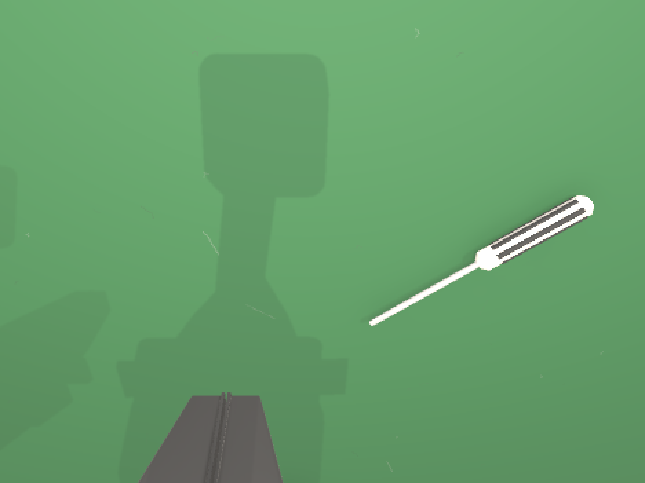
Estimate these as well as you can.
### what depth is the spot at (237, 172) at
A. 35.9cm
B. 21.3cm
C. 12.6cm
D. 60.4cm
B

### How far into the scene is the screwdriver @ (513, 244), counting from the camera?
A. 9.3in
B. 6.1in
A

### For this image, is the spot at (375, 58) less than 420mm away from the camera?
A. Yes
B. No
A

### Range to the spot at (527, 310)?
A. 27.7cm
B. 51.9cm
A

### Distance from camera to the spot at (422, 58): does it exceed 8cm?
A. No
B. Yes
B

